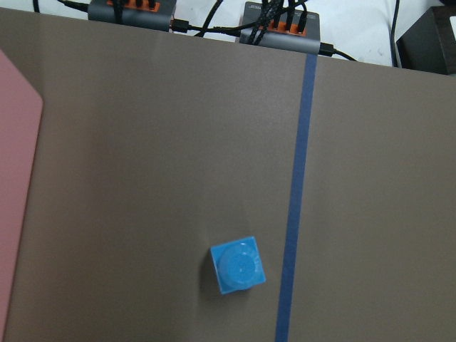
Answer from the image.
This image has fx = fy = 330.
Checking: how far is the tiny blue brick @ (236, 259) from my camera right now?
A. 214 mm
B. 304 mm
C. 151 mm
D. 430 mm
A. 214 mm
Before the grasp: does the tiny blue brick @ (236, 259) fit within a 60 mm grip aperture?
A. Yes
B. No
A. Yes
